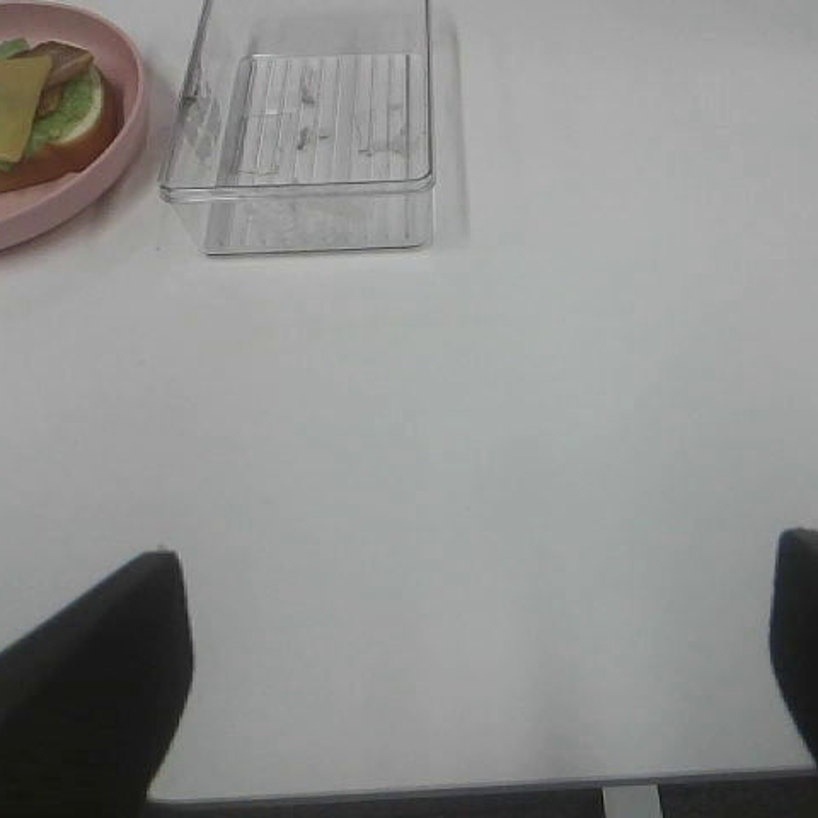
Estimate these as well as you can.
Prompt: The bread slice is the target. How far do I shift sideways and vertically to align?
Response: 21.0cm left / 1.9cm up

